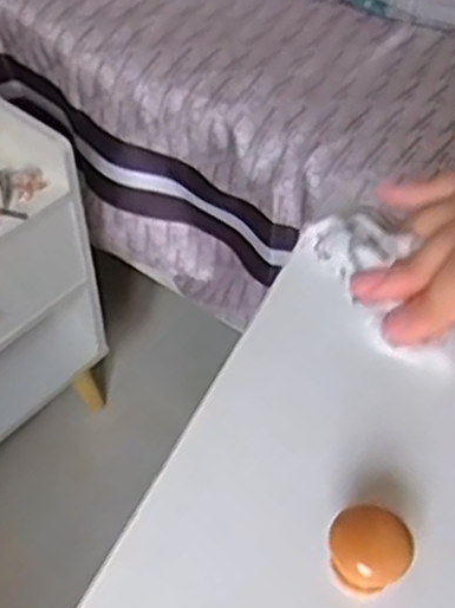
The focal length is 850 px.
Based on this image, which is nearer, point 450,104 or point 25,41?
point 450,104

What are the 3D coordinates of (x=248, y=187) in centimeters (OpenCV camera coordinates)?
(2.3, -12.0, 86.5)

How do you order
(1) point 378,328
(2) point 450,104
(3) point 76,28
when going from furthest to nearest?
1. (3) point 76,28
2. (2) point 450,104
3. (1) point 378,328

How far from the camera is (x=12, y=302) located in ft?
3.093

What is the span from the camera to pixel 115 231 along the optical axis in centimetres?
103.6

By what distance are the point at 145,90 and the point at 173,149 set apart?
6.7cm

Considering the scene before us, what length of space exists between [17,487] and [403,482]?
955mm

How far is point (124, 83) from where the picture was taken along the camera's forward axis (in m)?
0.898

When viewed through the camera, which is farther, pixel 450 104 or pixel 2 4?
pixel 2 4

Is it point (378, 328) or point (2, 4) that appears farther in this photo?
point (2, 4)

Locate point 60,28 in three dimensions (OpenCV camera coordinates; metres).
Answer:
(-0.182, -0.303, 0.942)

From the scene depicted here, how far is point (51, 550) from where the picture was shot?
3.750ft

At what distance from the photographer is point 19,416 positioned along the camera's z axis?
1055mm

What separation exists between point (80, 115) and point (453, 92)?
16.31 inches

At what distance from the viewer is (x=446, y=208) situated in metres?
0.305

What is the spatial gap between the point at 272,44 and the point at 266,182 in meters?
0.180

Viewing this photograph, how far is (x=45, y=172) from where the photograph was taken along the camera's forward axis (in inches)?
36.95

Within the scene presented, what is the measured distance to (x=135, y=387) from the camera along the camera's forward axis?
119.9cm

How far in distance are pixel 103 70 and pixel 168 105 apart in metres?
0.093

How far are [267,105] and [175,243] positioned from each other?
233 mm

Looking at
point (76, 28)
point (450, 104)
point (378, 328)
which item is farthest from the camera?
point (76, 28)

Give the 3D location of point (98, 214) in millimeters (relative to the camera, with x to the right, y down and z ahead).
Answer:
(-151, -108, 1027)

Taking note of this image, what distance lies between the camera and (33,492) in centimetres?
114.9
